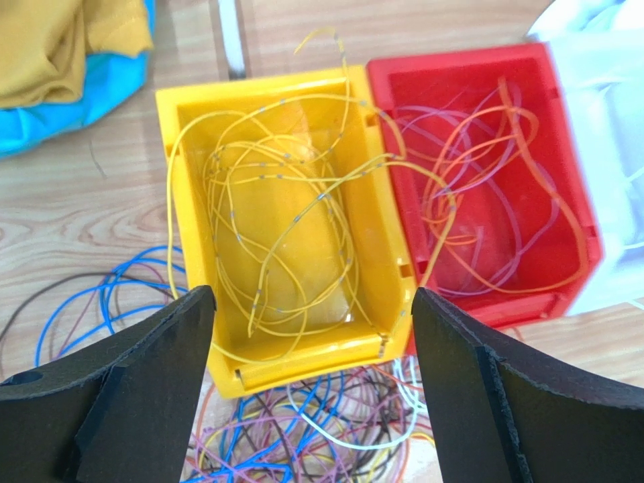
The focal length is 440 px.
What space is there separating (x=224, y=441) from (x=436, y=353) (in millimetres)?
224

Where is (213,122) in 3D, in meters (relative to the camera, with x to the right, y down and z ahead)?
(-0.065, -0.071, 0.258)

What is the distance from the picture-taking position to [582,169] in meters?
0.269

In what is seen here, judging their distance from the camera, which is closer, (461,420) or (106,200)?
(461,420)

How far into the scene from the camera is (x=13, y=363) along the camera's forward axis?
279 millimetres

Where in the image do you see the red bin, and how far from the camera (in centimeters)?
[485, 307], 28.7 centimeters

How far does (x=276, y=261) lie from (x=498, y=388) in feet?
0.778

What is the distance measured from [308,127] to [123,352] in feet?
0.800

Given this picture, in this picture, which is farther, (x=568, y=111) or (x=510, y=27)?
(x=510, y=27)

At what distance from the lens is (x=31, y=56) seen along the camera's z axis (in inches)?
8.92

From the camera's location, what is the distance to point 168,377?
0.103 metres

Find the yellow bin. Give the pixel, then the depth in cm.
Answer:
(303, 359), 26.2 cm

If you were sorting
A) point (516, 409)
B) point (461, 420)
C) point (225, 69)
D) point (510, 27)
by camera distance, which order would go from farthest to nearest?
point (510, 27) > point (225, 69) > point (461, 420) > point (516, 409)

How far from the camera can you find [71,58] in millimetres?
243

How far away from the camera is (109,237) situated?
11.67 inches

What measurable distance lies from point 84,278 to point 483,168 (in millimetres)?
300

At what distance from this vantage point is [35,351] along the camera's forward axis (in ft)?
0.925

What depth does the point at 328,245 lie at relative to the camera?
0.316m

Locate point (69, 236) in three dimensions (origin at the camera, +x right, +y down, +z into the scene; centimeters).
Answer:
(-17.2, -0.3, 29.2)
